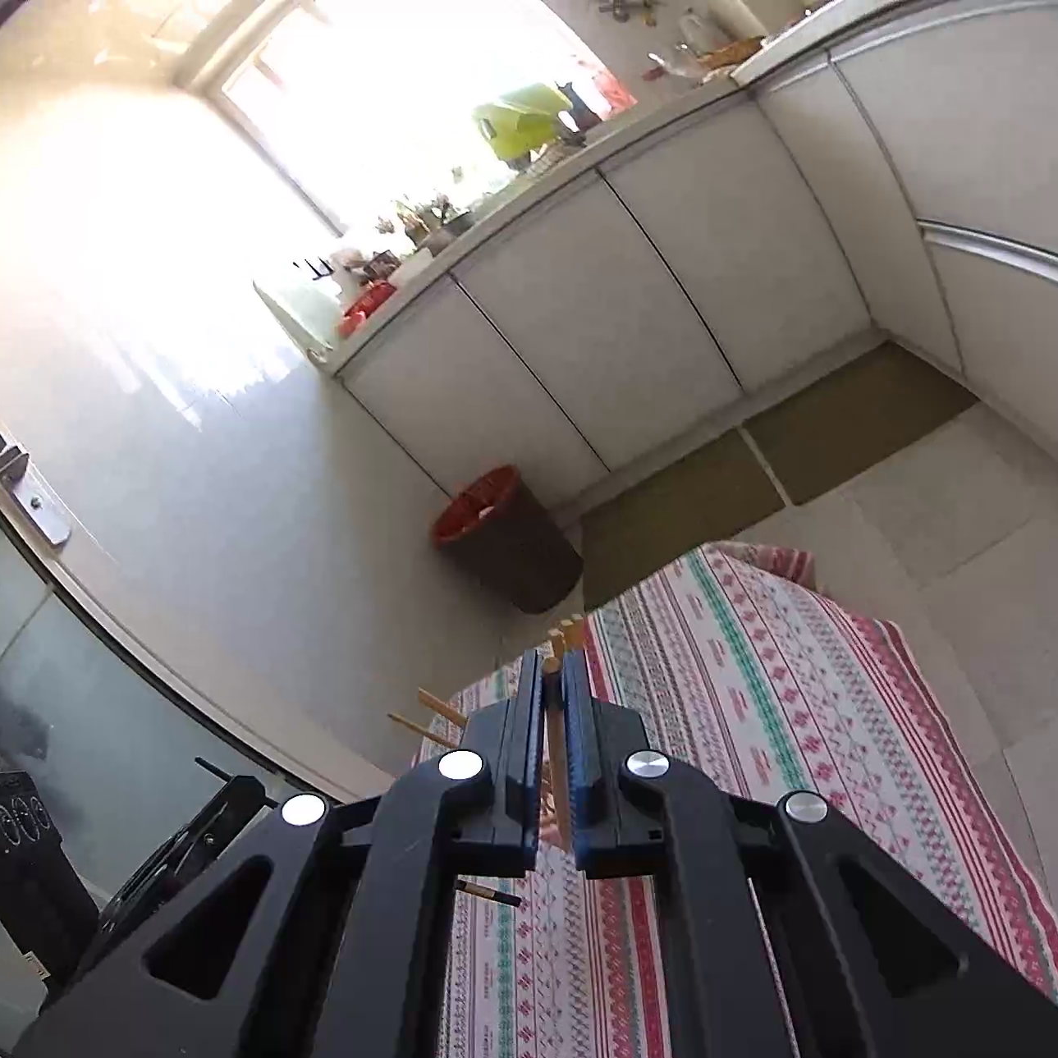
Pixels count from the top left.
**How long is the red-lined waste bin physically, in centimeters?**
36.8 centimetres

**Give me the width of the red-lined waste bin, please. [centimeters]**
22.4 centimetres

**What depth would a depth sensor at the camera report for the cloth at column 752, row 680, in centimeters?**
45.1 centimetres

